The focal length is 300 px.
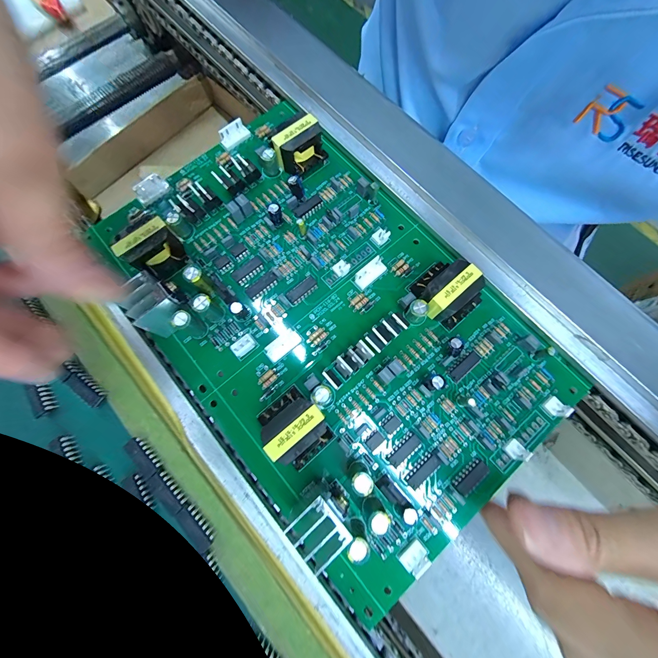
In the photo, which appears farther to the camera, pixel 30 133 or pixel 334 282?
pixel 334 282

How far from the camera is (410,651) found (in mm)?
157

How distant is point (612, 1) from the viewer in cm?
10.5

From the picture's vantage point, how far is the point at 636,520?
0.332 feet

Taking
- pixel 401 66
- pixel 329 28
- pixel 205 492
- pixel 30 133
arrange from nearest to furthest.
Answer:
pixel 30 133, pixel 205 492, pixel 401 66, pixel 329 28

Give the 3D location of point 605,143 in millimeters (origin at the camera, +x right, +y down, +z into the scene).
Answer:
(144, -96, 153)

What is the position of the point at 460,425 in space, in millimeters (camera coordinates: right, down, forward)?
(69, 50, 154)

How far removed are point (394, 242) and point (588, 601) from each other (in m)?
0.17

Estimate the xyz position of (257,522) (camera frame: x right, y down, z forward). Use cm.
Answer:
(-3.3, 9.0, 13.8)

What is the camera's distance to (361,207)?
187 millimetres

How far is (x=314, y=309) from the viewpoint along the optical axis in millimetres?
170

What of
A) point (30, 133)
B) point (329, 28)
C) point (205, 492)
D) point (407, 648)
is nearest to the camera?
point (30, 133)

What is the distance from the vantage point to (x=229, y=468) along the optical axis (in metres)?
0.14

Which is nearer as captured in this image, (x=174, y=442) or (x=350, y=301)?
(x=174, y=442)

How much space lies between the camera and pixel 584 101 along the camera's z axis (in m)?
0.15

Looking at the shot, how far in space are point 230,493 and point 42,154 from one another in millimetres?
146

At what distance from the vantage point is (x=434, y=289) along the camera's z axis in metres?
0.15

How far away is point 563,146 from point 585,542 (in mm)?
193

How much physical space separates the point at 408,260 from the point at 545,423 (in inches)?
4.46

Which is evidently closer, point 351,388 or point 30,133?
point 30,133

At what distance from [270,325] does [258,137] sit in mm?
131

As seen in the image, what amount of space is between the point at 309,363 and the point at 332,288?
0.05m

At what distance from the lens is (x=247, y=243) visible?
0.590 ft
